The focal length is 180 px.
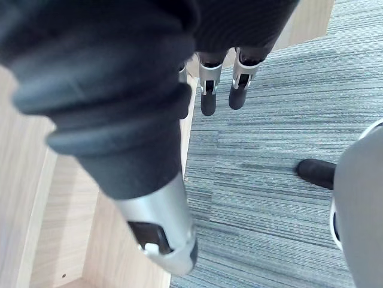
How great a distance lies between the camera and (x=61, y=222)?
612 millimetres

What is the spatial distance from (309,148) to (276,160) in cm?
9.3

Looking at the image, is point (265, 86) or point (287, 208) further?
point (265, 86)

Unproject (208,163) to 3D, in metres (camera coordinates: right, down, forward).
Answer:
(0.077, 0.042, 0.647)

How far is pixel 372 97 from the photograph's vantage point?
47.4cm

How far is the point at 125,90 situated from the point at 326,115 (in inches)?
24.96

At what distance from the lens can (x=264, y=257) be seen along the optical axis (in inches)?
20.25

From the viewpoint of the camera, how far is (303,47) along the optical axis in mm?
578

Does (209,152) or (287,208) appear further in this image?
(209,152)

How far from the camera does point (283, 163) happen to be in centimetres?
54.1

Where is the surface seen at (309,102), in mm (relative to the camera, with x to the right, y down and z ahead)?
(368, -145, 541)

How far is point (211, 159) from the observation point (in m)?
0.643

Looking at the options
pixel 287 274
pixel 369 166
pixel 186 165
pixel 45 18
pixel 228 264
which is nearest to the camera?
pixel 45 18

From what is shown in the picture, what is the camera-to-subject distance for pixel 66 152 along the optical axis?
0.174 ft

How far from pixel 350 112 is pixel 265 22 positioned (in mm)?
601

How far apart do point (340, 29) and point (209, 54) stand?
26.77 inches

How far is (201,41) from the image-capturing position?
0.066m

